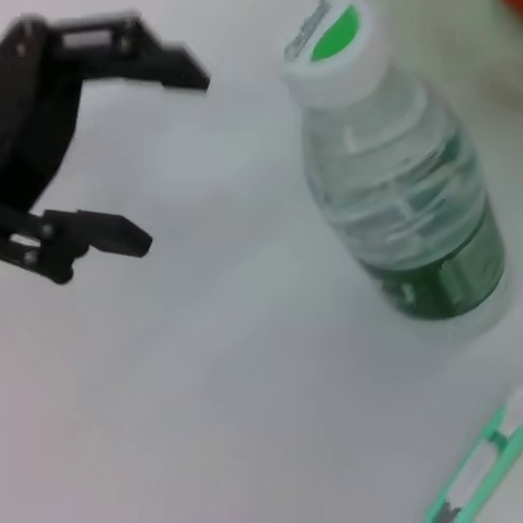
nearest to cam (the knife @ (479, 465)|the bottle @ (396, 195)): bottle
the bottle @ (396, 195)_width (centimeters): 5.6
